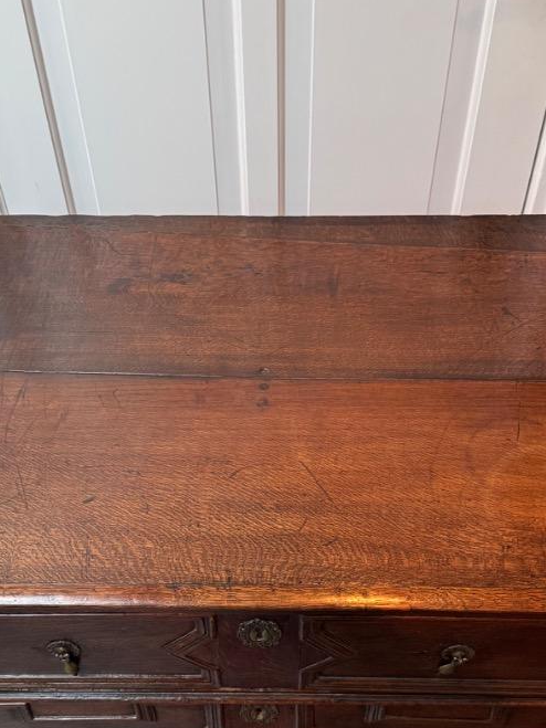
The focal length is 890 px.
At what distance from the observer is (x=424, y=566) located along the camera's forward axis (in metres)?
0.95

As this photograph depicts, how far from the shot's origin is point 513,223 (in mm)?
1362

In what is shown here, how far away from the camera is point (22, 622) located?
3.27 feet

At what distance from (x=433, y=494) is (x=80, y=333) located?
0.52 metres

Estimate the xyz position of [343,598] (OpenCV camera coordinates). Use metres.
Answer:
(0.07, 0.25, 0.93)

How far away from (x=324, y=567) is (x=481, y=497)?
21 centimetres

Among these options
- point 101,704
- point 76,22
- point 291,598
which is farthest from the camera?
point 76,22

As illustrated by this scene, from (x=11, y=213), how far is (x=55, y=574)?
30.9 inches

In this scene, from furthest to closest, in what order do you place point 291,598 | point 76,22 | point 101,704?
point 76,22, point 101,704, point 291,598

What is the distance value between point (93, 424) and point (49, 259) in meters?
0.33

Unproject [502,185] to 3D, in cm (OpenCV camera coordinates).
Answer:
(39, -30, 151)

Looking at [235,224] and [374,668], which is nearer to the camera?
[374,668]

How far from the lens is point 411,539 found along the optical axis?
0.97 metres

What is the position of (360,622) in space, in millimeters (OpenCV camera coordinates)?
(99, 291, 982)

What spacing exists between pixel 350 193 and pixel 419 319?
0.39 m

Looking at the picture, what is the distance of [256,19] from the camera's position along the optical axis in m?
1.33

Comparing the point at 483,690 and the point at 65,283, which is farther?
the point at 65,283

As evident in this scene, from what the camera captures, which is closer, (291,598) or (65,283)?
(291,598)

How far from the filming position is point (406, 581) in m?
0.94

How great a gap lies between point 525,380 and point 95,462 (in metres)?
0.55

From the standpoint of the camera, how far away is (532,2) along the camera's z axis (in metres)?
1.31

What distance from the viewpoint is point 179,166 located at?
1493 mm

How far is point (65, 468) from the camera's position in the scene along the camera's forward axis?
1.05 metres
